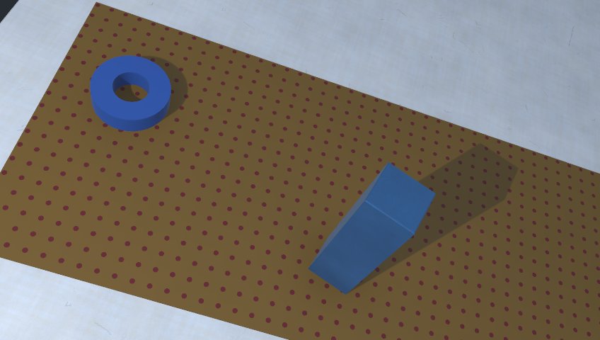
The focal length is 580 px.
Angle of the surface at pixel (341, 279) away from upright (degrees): 0 deg
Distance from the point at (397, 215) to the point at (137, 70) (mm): 283mm
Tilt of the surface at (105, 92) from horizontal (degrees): 0 deg
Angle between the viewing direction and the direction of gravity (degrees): 32 deg
